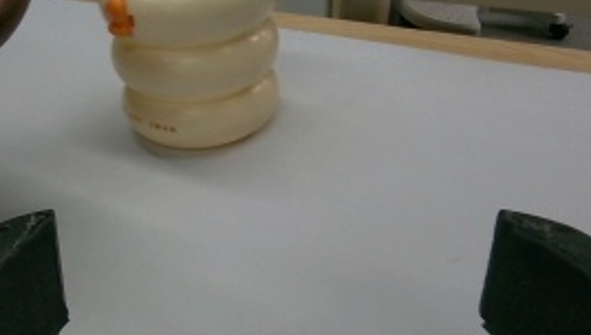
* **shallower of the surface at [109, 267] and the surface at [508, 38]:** the surface at [109, 267]
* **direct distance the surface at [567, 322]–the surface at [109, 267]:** 18.7 centimetres
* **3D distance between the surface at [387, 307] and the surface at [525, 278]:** 11.6 centimetres
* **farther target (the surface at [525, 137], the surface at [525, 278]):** the surface at [525, 137]
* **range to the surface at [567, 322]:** 8.2 centimetres
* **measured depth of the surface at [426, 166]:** 28.1 centimetres
